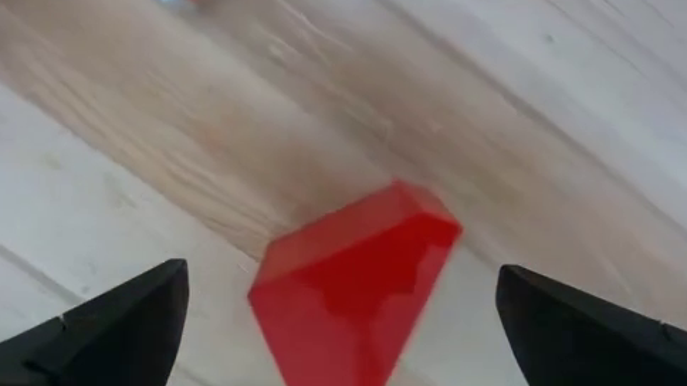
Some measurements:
range to the single red brick from gripper tips: 1 cm
